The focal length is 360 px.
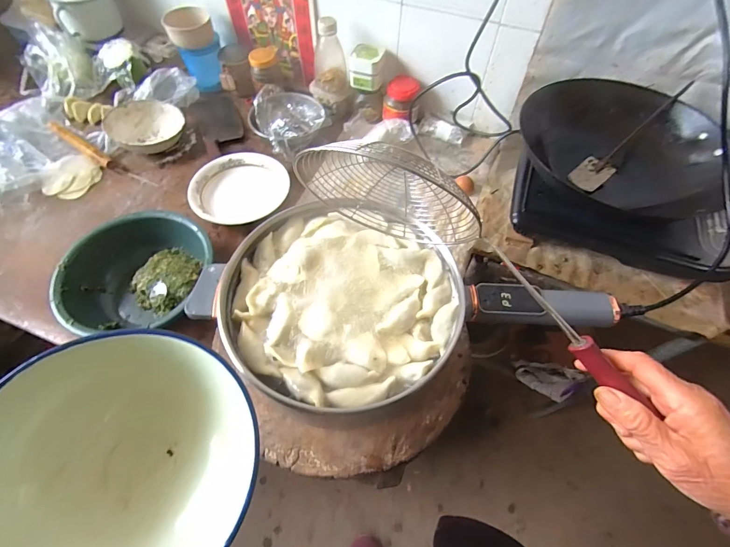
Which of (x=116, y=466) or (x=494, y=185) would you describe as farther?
(x=494, y=185)

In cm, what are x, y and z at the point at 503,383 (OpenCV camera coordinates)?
(42.9, 34.0, 111.8)

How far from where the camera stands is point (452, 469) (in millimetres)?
1061

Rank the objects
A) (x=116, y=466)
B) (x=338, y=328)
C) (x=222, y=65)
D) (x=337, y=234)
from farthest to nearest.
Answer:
(x=222, y=65), (x=337, y=234), (x=338, y=328), (x=116, y=466)

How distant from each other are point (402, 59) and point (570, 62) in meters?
0.332

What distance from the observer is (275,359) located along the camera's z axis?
1.301ft

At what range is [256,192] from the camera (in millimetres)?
763

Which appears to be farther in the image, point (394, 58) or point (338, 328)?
point (394, 58)

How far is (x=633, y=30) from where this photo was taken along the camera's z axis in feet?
1.900

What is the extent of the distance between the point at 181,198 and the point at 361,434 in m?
0.605

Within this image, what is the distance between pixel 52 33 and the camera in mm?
853

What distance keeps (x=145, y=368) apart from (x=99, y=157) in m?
0.670

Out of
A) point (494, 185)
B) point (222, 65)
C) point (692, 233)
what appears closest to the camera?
point (692, 233)

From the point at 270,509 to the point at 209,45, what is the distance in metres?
1.217

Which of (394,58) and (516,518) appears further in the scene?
(516,518)

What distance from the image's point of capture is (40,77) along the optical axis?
2.916ft

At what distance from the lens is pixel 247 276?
45.4 centimetres

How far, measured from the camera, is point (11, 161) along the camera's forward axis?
739mm

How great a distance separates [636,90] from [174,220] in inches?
31.45

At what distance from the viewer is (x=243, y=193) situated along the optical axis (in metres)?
0.754

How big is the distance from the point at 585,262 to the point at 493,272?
147mm

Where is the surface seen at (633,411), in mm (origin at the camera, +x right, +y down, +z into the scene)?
(183, 94, 246)

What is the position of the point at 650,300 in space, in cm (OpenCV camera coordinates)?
(44.3, 4.2, 56.2)
